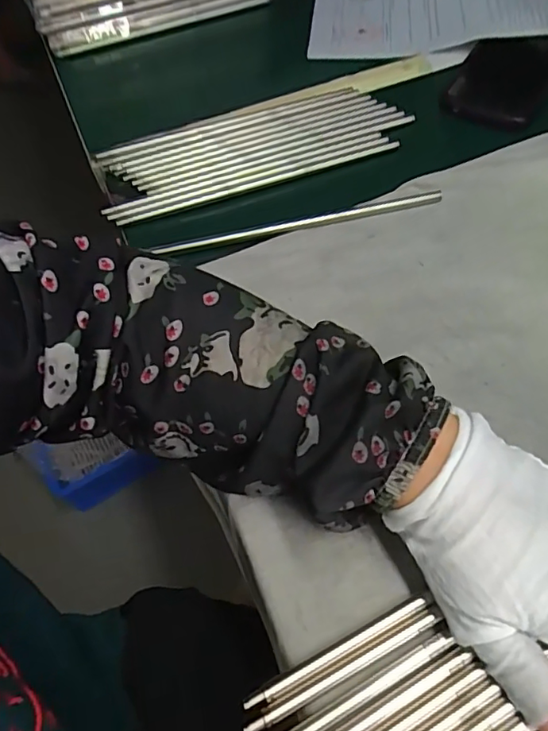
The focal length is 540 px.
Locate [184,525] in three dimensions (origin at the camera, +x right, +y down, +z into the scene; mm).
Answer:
(-175, 315, 1074)

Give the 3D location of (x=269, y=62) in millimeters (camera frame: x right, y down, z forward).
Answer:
(-5, -342, 599)

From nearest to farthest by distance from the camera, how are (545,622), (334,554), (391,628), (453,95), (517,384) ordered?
(545,622) < (391,628) < (334,554) < (517,384) < (453,95)

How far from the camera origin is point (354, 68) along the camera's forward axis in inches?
19.97

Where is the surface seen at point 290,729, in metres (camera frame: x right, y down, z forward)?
(0.007, 0.150, 0.224)

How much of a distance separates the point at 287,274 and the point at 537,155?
23.2 centimetres

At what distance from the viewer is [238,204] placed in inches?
16.39

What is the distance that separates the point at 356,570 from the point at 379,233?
0.23m

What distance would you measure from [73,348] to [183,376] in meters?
0.04

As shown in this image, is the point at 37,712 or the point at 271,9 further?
the point at 271,9

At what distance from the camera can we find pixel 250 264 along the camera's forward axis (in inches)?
14.51

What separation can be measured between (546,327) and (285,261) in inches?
6.87

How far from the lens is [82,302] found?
224mm

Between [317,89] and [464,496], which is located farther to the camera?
[317,89]

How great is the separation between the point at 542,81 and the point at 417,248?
23.9 cm

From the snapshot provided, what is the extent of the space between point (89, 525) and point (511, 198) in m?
0.96

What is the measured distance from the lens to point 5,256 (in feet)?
0.71

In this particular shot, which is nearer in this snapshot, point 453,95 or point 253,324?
point 253,324

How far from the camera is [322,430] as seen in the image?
0.728ft

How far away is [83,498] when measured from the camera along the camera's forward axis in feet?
3.48

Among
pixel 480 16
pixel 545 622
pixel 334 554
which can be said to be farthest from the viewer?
pixel 480 16

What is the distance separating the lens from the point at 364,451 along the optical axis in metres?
0.21

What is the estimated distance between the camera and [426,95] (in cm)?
46.6
